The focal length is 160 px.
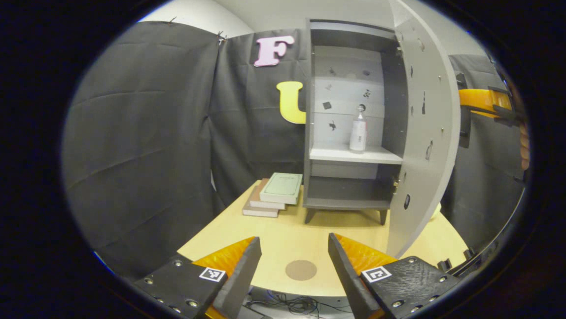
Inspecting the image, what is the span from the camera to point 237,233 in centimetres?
59.0

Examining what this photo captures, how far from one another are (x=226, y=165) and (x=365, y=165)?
922mm

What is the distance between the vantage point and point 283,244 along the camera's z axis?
1.746 ft

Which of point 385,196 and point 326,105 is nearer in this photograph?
point 385,196

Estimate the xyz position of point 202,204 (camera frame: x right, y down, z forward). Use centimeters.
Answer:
(-59.4, 37.2, 100.8)

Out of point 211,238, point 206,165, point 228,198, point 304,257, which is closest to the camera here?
point 304,257

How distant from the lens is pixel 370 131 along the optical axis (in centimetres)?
72.0

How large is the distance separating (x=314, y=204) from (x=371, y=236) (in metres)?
0.307

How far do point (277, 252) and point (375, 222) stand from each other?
1.573 feet

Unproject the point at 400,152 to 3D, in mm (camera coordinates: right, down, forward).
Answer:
(455, -32, 491)

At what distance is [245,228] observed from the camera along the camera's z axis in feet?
2.039

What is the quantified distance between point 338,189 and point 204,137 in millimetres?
927

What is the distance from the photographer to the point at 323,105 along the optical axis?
745 millimetres

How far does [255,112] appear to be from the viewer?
40.03 inches

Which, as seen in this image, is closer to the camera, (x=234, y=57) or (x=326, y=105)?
(x=326, y=105)

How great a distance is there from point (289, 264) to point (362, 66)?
1075mm

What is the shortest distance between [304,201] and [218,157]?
0.768 meters

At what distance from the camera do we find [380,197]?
598 mm

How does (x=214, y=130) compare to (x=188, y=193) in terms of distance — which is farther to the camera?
(x=214, y=130)

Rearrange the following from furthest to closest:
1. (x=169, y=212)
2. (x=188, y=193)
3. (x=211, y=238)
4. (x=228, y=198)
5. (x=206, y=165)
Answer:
(x=228, y=198) > (x=206, y=165) > (x=188, y=193) > (x=169, y=212) > (x=211, y=238)

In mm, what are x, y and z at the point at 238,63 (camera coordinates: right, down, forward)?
(-351, -809, 946)

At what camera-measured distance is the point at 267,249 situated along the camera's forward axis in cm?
50.5

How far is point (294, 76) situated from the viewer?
915 mm
